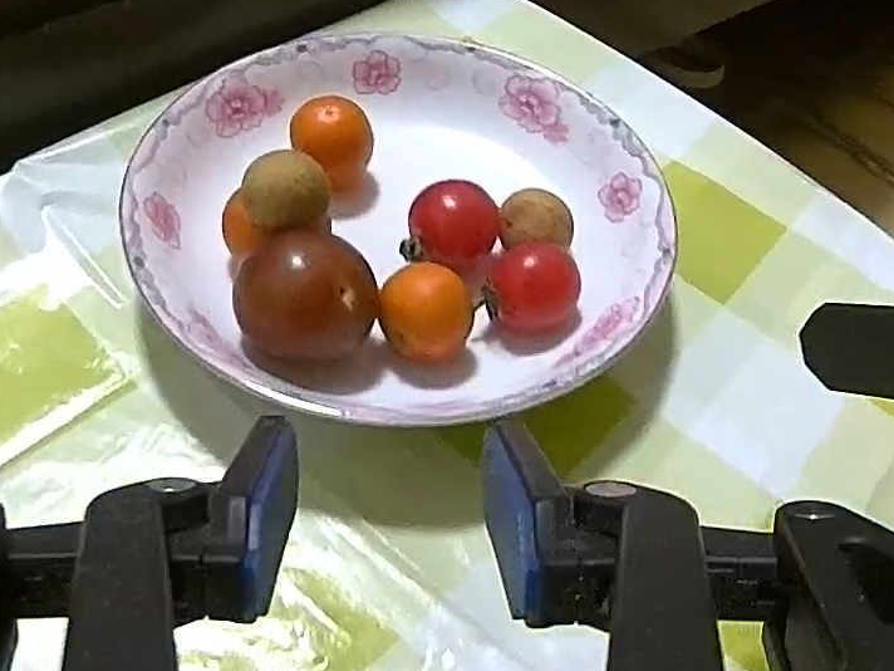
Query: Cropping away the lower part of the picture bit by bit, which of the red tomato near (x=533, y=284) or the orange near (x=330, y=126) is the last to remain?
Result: the orange
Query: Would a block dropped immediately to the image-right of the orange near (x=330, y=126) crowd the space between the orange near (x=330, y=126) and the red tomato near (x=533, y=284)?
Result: yes
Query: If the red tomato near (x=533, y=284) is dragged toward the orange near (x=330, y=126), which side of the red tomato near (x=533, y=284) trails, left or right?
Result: right
